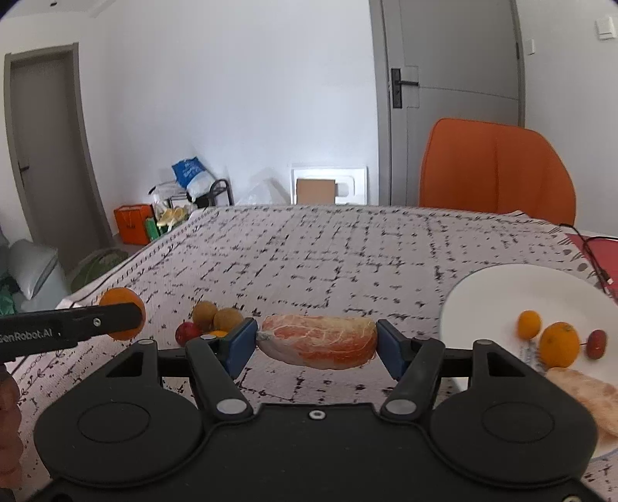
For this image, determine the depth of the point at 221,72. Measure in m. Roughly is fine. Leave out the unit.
1.52
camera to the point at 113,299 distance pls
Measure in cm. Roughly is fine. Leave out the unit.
17
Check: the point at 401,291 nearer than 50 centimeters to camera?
yes
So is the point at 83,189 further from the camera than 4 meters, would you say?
no
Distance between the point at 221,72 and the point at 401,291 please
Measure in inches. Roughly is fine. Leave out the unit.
74
